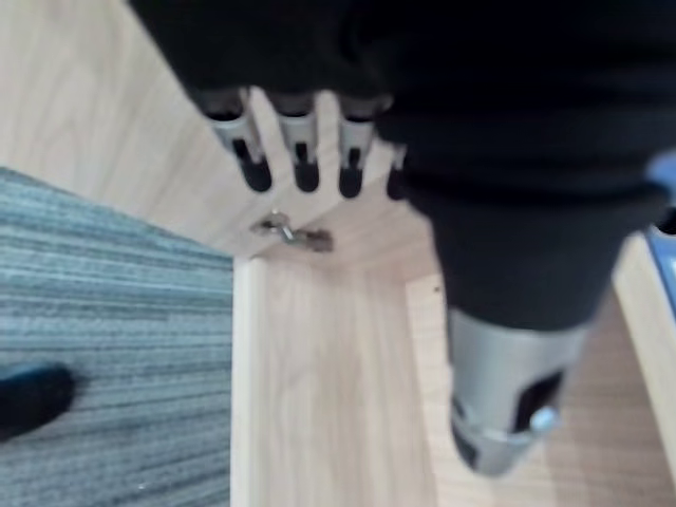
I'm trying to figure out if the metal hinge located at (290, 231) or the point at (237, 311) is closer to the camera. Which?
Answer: the metal hinge located at (290, 231)
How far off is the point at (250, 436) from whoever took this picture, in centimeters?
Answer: 40 cm
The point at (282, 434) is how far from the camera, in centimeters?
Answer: 41 cm
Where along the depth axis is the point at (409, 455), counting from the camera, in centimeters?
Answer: 56 cm
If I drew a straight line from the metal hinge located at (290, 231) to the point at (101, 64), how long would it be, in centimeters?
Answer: 21 cm
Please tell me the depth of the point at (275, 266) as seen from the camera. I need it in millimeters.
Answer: 472 mm
